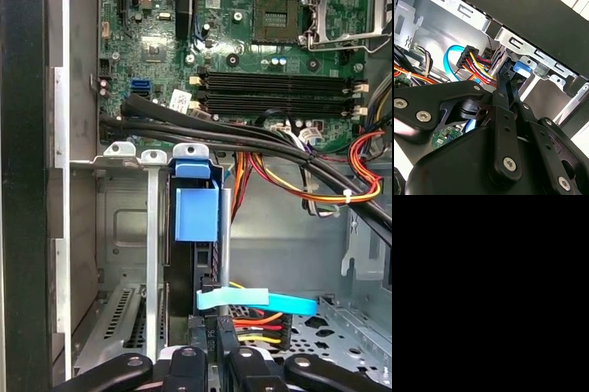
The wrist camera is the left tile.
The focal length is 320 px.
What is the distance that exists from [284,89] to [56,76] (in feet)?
0.70

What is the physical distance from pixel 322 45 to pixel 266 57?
0.05 meters

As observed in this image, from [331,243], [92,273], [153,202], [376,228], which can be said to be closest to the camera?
[153,202]

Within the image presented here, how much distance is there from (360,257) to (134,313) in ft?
0.62

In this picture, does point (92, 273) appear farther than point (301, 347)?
Yes

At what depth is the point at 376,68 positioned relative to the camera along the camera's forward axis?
1.026 ft

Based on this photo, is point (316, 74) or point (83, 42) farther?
point (316, 74)

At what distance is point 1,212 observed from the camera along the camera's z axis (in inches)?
5.40

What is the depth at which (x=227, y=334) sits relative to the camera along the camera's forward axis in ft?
0.43

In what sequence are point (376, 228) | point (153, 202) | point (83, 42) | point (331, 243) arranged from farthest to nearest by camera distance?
point (331, 243)
point (83, 42)
point (376, 228)
point (153, 202)

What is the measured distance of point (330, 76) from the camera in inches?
11.70

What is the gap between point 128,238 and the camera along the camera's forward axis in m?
0.31

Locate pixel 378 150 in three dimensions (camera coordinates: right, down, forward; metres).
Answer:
(0.171, -0.043, 0.303)

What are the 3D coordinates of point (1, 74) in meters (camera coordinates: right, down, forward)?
(-0.082, -0.051, 0.133)

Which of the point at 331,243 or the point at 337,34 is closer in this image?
the point at 337,34

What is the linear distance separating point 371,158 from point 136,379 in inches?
11.40

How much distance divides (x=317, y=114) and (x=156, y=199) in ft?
0.67

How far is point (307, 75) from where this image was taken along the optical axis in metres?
0.30

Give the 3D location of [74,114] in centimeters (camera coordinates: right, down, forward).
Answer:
(-8.8, -5.9, 23.2)

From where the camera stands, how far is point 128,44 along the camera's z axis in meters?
0.29

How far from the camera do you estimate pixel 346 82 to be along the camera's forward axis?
29.4 centimetres

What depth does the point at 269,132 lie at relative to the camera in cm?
24.3

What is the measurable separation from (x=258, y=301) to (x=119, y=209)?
0.19m
